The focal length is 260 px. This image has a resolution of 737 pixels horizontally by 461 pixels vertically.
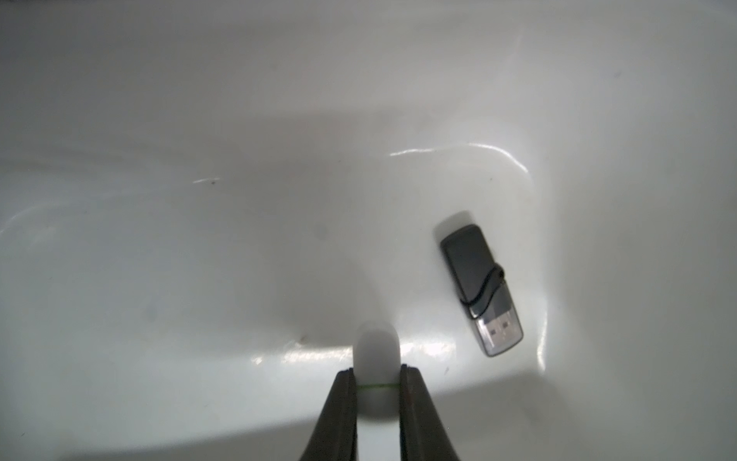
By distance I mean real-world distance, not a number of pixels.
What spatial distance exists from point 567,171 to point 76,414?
0.692 feet

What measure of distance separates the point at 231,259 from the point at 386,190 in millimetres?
63

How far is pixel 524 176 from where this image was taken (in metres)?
0.10

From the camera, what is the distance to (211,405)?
0.359ft

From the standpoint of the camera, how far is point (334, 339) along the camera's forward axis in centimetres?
10.9

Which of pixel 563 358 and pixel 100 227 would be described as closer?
pixel 100 227

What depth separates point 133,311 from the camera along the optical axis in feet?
0.32

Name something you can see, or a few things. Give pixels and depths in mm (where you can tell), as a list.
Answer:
- white flash drive (375, 343)
- black flash drive (478, 280): 107 mm
- storage box (158, 240): 94 mm

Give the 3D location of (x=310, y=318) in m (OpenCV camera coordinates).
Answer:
(-0.024, 0.033, 0.106)

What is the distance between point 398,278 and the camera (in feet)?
0.35

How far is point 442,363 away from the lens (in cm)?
11.6

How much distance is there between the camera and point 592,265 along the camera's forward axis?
11.1 centimetres

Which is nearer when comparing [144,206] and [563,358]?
[144,206]

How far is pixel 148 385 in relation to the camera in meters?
0.10

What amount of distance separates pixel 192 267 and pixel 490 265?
0.12 m

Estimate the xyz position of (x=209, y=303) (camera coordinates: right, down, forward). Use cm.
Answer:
(-6.1, 2.6, 10.1)

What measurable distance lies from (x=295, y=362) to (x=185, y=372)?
0.141ft
